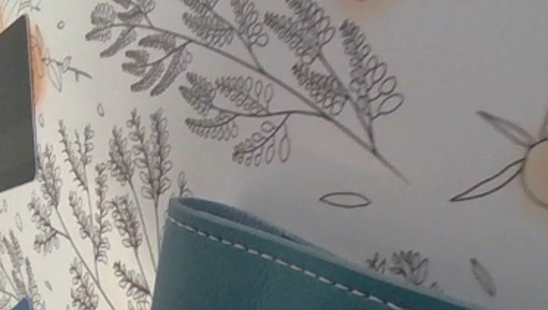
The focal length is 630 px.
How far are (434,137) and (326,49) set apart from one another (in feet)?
0.091

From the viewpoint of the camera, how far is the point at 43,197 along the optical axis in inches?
7.73

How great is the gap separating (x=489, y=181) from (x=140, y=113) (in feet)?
0.306

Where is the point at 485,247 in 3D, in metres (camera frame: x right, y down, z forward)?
(0.030, 0.013, 0.089)

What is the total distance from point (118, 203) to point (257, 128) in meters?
0.056

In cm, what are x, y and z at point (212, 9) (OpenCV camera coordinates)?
(-1.3, -3.0, 13.8)

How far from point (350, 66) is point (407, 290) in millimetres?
43

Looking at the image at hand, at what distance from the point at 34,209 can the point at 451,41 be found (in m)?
0.151

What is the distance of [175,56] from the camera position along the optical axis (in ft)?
0.481

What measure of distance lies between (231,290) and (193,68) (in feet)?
0.184

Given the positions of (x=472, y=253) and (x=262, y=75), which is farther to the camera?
(x=262, y=75)

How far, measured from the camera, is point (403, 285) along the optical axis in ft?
0.270

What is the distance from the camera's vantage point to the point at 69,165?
18.3cm

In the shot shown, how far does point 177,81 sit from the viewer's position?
0.146 metres

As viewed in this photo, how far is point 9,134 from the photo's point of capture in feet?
0.707

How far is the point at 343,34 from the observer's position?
0.110 meters

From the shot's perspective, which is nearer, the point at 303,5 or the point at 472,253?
the point at 472,253

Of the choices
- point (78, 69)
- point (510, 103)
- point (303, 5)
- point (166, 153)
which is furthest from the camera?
point (78, 69)

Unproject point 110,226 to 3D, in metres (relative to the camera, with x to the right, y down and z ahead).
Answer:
(-0.043, 0.019, 0.165)

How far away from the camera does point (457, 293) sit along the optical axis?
0.091 metres

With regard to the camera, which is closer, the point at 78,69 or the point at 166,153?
the point at 166,153

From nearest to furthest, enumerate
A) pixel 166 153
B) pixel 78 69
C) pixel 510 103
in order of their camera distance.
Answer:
pixel 510 103
pixel 166 153
pixel 78 69

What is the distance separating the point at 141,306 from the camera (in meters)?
0.153
